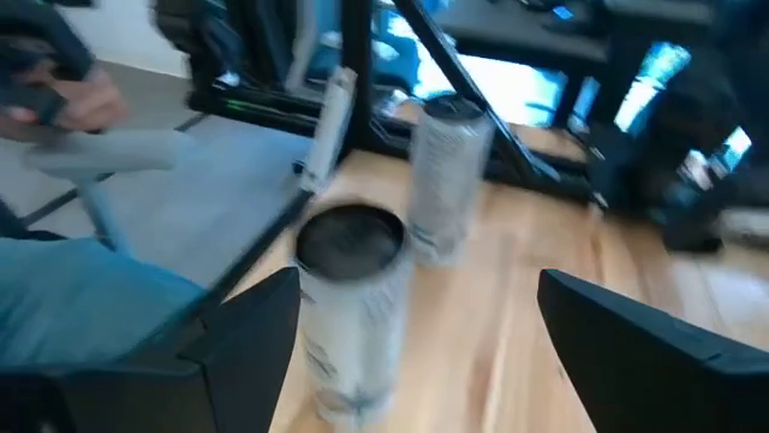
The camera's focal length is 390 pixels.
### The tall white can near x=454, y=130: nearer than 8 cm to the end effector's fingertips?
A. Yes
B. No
B. No

